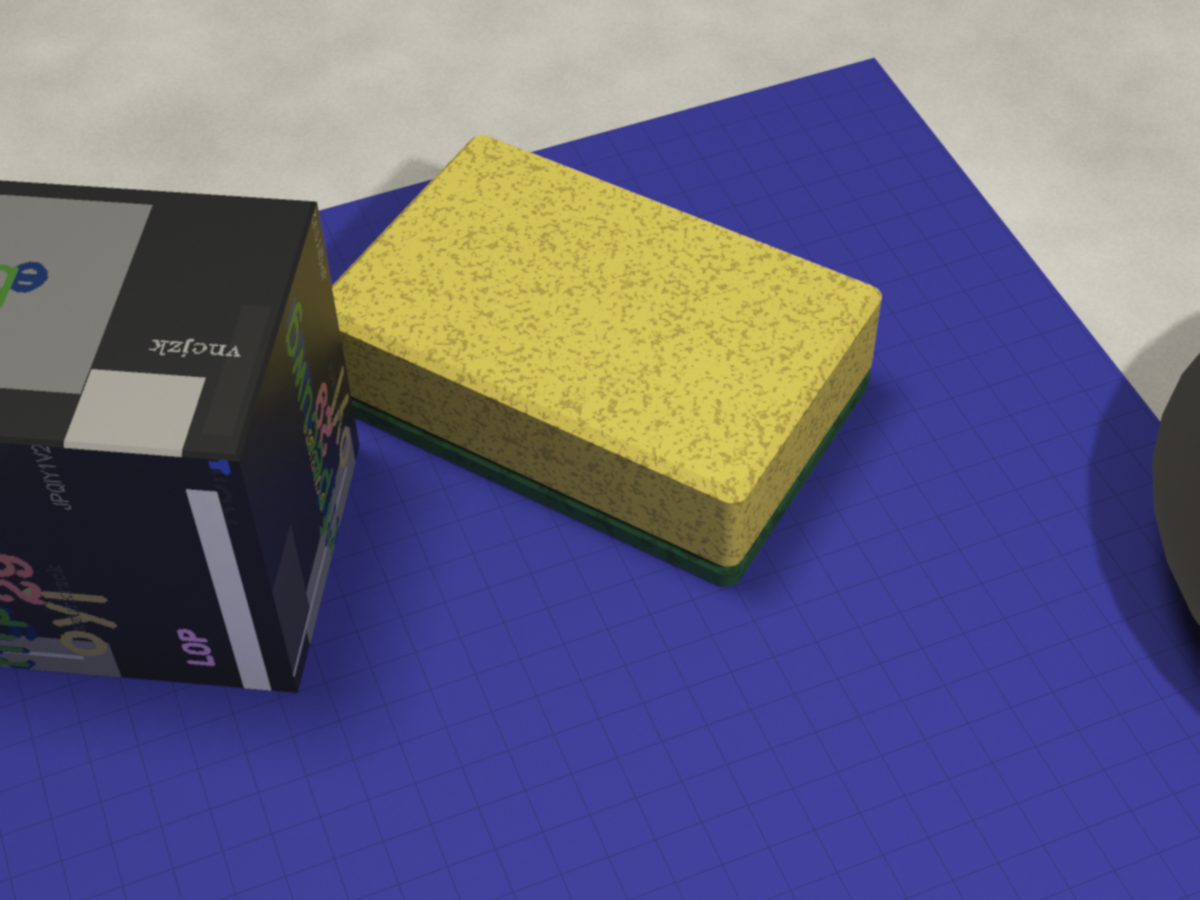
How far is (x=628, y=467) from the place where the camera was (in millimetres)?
370

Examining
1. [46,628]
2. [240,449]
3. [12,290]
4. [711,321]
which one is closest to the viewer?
[240,449]

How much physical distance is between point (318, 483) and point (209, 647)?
0.039 meters

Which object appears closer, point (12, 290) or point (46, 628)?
point (12, 290)

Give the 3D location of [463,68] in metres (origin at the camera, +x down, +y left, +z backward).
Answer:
(-0.101, 0.036, -0.495)

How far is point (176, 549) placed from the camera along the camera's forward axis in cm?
33.4

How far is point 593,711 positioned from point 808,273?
10.5cm

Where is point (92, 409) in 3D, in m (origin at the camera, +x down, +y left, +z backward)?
(-0.007, 0.086, -0.319)

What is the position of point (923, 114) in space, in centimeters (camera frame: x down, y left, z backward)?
(-8.6, -8.3, -48.0)

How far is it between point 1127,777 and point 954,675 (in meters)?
0.038

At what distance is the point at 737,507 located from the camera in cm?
36.2

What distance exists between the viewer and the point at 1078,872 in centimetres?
34.2

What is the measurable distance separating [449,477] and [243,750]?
76 mm

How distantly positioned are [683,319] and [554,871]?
117mm

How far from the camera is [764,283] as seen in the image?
1.298 ft

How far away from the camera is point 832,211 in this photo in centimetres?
45.4

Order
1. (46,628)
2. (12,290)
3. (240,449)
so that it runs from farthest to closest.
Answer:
1. (46,628)
2. (12,290)
3. (240,449)

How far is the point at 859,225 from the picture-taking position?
1.479 feet

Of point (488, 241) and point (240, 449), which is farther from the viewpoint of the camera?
point (488, 241)

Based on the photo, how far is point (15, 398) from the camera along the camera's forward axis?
32.1 cm

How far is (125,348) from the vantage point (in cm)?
32.8

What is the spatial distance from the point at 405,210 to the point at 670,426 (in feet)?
0.280
